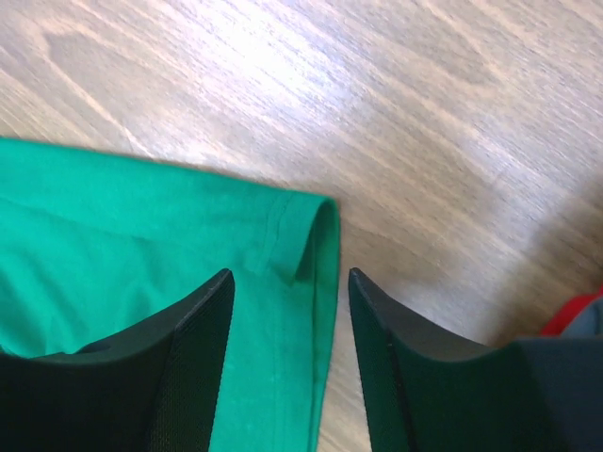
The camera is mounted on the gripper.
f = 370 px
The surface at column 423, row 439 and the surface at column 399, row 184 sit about 0.110 meters from each other.
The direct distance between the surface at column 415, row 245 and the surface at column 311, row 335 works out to 0.068 meters.
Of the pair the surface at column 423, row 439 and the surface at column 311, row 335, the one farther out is the surface at column 311, row 335.
